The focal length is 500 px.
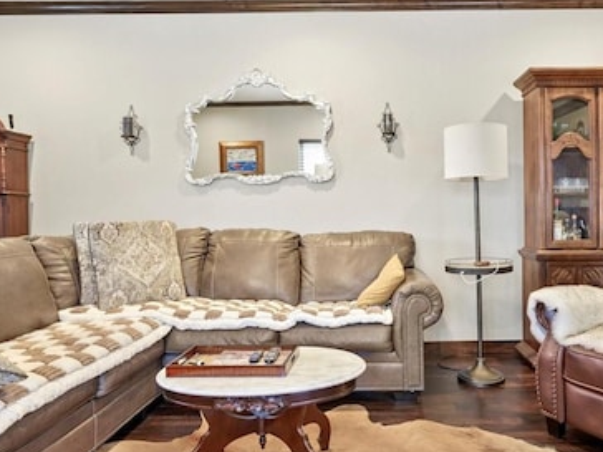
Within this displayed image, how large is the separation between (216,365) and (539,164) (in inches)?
96.2

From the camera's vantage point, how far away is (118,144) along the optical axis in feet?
13.1

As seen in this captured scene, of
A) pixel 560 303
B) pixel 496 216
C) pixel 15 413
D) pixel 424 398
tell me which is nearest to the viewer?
pixel 15 413

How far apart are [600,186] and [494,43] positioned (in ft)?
4.34

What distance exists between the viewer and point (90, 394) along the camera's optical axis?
2.24 meters

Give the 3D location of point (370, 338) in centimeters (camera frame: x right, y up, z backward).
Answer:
(39, -62, -275)

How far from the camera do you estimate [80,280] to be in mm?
3300

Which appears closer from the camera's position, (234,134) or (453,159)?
(453,159)

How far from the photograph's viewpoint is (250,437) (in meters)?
2.37

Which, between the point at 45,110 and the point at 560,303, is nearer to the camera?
the point at 560,303

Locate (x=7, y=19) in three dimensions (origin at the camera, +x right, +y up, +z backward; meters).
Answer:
(-2.15, 1.54, -4.03)

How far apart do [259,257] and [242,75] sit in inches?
55.2

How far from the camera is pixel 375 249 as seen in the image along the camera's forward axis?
11.1 ft

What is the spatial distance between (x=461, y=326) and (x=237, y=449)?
2.01m

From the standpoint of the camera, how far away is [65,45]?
4.00 meters

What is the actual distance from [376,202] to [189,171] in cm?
143

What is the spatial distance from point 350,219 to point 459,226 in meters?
0.82

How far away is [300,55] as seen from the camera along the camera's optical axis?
3772 mm

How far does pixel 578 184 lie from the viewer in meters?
3.16

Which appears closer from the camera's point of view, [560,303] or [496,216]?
[560,303]

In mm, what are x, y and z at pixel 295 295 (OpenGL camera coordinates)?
(-20, -467, -3406)

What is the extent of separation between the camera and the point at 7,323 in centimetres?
258

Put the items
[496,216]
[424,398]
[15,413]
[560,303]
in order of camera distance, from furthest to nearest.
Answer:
1. [496,216]
2. [424,398]
3. [560,303]
4. [15,413]
